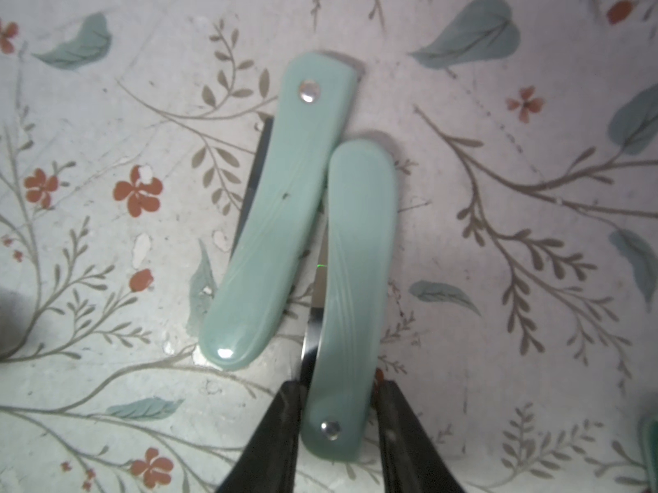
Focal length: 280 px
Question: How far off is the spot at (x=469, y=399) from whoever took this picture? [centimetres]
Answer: Depth: 9.7 centimetres.

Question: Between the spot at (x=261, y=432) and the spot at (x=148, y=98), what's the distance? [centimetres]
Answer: I'd say 10.6 centimetres.

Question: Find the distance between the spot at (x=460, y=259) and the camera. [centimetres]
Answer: About 9.3 centimetres from the camera.

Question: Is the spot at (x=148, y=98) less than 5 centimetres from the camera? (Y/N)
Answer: N

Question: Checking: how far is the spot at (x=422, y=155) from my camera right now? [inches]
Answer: I'd say 3.6 inches.

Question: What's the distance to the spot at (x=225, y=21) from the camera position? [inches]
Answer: 3.7 inches from the camera.

